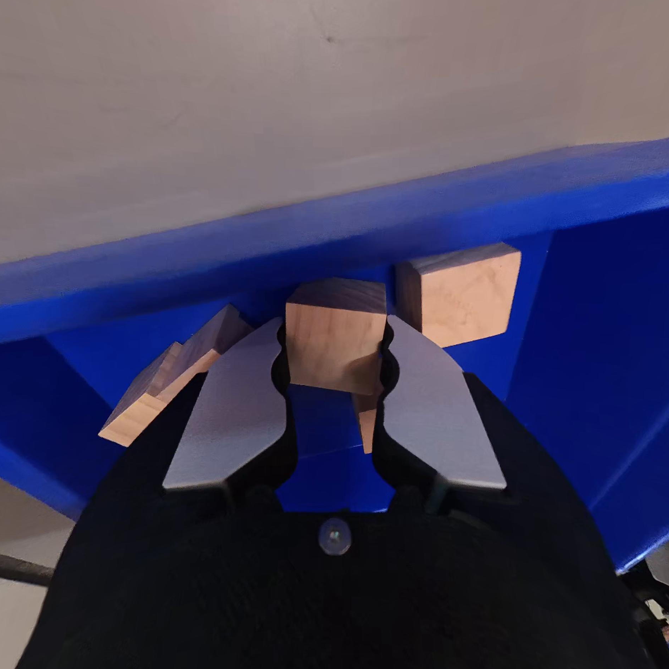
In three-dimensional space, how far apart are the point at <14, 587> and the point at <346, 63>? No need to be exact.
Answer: Straight line: 2.93m.
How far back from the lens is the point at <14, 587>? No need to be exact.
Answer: Somewhere near 1.68m.
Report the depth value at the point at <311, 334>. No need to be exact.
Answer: Its depth is about 0.12m.
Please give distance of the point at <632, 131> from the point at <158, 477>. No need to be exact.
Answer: They're about 0.22m apart.
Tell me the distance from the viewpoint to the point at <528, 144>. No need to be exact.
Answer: It's roughly 0.12m from the lens.
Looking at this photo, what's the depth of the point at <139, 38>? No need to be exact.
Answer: I'd say 0.09m.
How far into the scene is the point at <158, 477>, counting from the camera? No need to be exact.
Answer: I'd estimate 0.06m.
